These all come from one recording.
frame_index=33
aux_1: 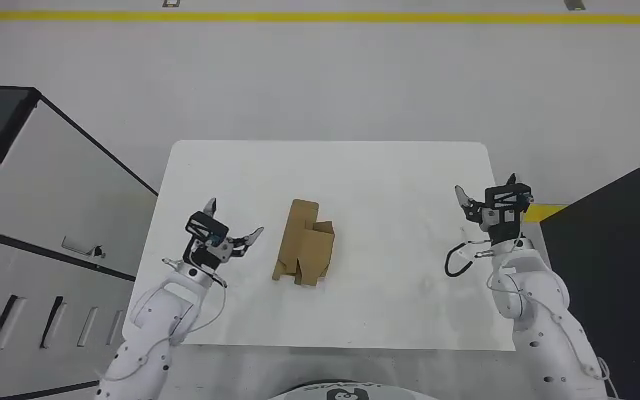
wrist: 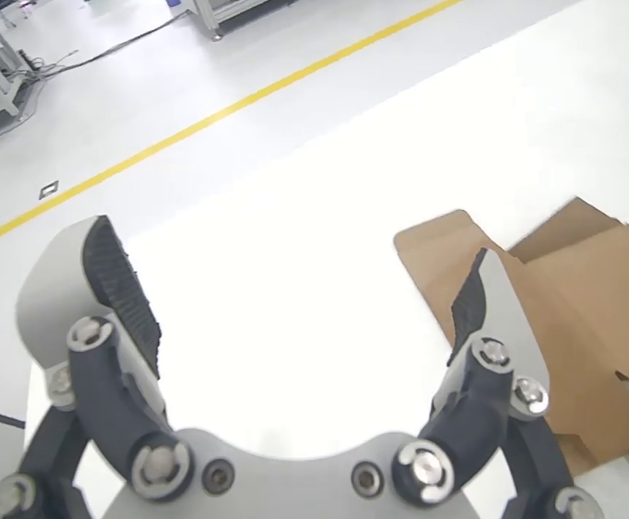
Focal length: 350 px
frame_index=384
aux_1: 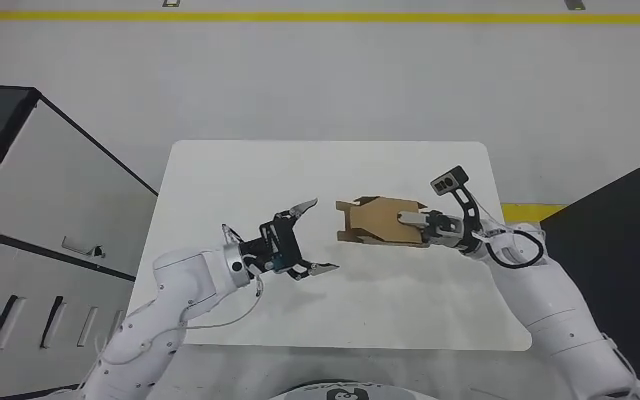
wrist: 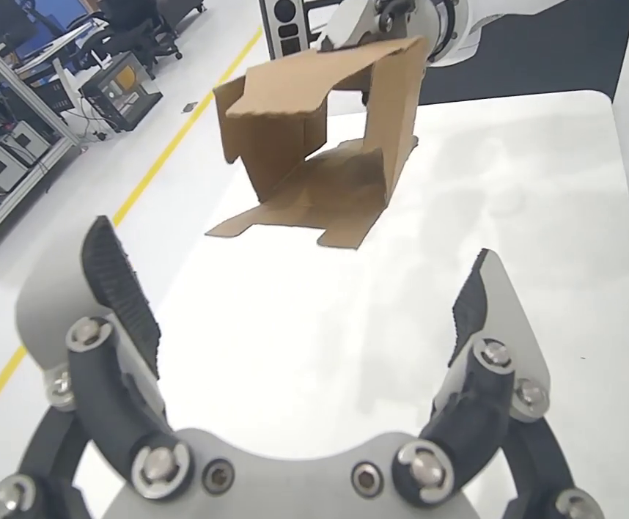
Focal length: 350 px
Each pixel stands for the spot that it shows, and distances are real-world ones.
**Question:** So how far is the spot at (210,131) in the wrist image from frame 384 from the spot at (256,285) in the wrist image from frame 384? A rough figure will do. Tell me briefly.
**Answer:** Looks like 197cm.

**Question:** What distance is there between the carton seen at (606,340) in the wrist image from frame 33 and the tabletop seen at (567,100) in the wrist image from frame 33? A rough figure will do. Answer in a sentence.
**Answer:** That's roughly 34cm.

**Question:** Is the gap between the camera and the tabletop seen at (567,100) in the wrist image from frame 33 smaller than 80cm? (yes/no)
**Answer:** Yes.

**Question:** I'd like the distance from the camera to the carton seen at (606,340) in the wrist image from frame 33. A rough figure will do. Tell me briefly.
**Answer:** Roughly 21cm.

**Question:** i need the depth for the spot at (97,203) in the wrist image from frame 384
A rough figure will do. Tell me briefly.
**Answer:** Maybe 218cm.

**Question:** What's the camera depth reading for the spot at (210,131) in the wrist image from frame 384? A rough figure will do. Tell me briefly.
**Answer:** Looks like 218cm.

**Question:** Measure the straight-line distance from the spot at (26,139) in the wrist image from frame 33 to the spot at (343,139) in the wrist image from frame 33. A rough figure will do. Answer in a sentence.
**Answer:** That's roughly 311cm.

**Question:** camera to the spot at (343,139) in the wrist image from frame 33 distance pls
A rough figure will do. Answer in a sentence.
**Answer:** Its depth is about 47cm.

